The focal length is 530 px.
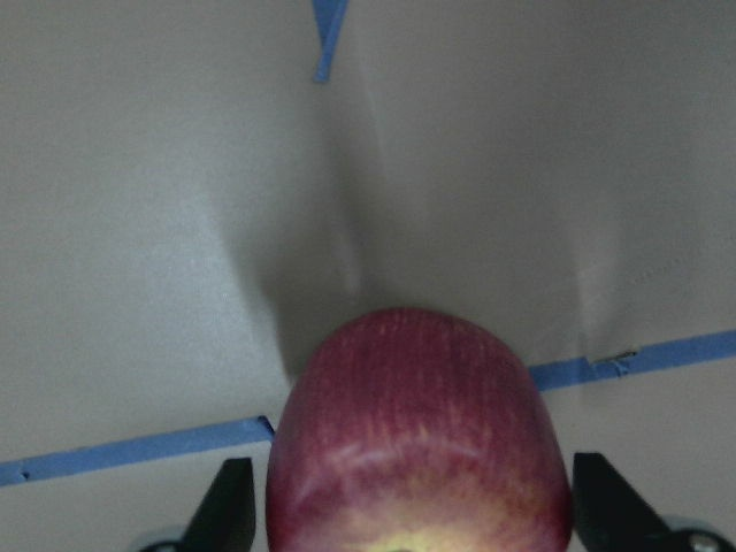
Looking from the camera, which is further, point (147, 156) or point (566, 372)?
point (566, 372)

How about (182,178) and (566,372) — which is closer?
(182,178)

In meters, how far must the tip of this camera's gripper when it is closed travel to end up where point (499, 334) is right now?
0.048

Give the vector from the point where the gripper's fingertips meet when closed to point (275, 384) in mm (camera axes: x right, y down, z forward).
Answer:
(-41, -24, 7)

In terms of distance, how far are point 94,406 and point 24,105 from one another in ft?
0.304

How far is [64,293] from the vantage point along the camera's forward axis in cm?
15.5

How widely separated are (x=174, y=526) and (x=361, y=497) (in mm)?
115

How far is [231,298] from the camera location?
156 mm

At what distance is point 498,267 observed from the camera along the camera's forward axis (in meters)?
0.152

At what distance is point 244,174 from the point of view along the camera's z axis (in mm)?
141

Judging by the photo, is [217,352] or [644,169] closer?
[644,169]

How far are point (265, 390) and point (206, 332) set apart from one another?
0.026 meters

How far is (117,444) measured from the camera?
0.177 meters

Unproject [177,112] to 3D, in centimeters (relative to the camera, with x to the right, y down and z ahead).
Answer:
(-4.9, -4.1, 13.5)

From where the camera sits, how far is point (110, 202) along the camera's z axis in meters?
0.144

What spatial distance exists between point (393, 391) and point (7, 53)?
124 millimetres

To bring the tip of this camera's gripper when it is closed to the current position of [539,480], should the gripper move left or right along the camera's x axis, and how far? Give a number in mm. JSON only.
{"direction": "right", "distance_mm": 25}

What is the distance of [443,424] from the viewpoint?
114 mm

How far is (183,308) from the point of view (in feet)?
0.515

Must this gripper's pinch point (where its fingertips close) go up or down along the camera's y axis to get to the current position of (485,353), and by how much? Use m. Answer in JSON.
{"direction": "up", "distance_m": 0.037}

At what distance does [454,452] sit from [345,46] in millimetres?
97

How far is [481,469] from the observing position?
0.112 meters

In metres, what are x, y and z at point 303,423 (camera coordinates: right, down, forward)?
(-0.016, 0.035, 0.125)

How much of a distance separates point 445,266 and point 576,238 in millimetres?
37

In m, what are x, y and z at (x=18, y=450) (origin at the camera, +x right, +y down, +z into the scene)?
(-0.118, 0.058, 0.178)
